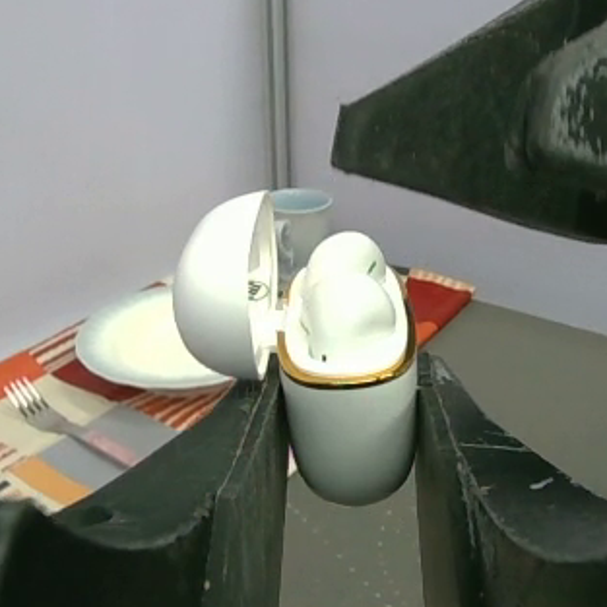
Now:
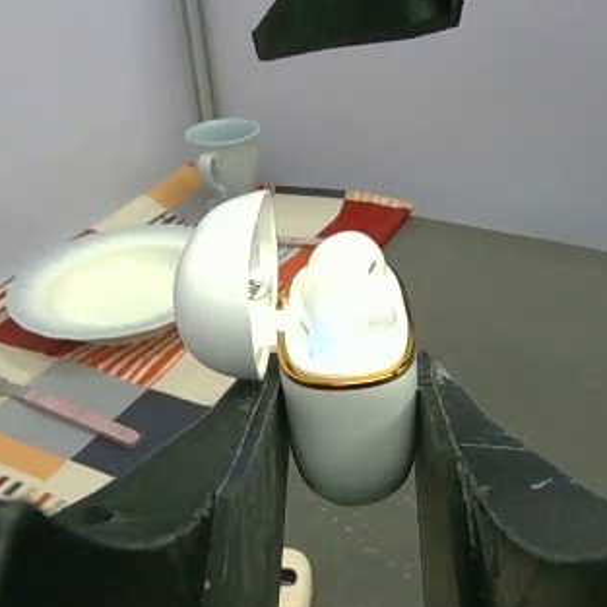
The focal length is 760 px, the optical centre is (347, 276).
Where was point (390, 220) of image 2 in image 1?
[452, 301]
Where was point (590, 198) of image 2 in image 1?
out of view
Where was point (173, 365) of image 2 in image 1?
hidden
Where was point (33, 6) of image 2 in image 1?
[135, 69]
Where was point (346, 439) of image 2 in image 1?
moved
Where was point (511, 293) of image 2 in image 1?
[568, 386]
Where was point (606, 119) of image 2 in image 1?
out of view
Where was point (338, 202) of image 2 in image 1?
[401, 279]
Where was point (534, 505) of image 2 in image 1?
on the gripper
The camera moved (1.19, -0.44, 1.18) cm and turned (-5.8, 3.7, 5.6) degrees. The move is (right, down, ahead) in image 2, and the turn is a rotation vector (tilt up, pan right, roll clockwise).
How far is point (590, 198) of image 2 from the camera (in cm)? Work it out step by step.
In image 1: out of view, so can't triangulate
Estimated depth ≈ 82.9 cm
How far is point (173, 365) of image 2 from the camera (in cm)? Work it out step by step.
In image 1: hidden, so can't triangulate
Estimated depth ≈ 64.8 cm
